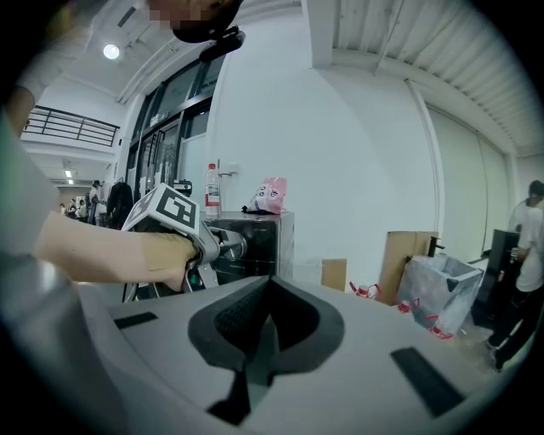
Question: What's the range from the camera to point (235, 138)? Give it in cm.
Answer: 110.5

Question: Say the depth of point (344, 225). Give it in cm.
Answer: 92.7

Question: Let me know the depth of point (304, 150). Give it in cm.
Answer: 96.4

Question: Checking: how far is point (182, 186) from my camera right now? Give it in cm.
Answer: 99.0

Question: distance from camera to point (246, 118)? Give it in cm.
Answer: 106.1

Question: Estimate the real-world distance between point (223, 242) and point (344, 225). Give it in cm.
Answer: 97.8

